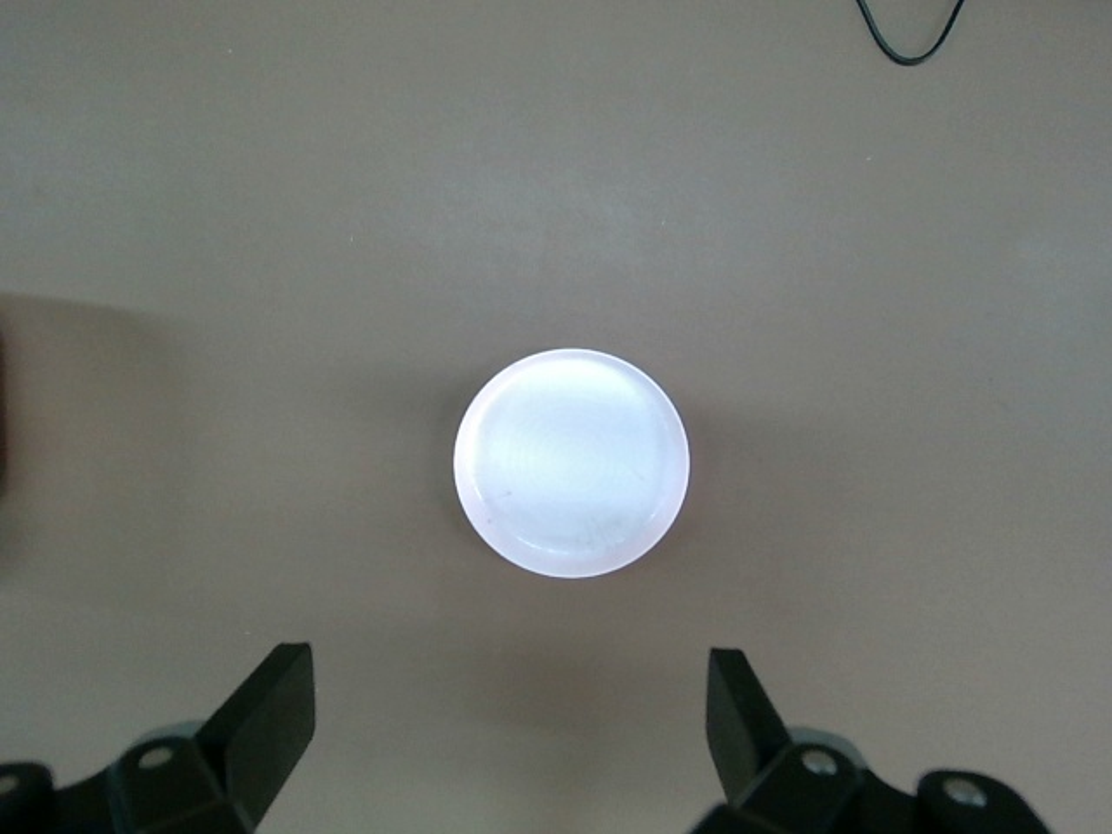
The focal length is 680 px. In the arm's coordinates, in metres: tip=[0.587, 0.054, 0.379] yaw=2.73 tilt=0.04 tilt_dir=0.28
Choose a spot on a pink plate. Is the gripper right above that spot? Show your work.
Pink plate: pixel (569, 463)
Where the gripper would land: (558, 426)
Gap right in the picture ≈ 0.008 m
Gap up in the picture ≈ -0.029 m
Picture right, in the arm's axes = (cos(yaw), sin(yaw)) = (cos(2.73), sin(2.73)) = (-0.916, 0.400)
Picture up, in the arm's axes = (-sin(yaw), cos(yaw)) = (-0.400, -0.916)
Move = gap right * picture right + gap up * picture up = 0.008 * (-0.916, 0.400) + (-0.029) * (-0.400, -0.916) = (0.004, 0.030) m
Target = tip + move = (0.587, 0.054) + (0.004, 0.030) = (0.591, 0.084) m
Length of the move = sqrt(0.004^2 + 0.030^2) = 0.030 m
Lined up (within 0.02 m)? 0.030 >= 0.02, so no
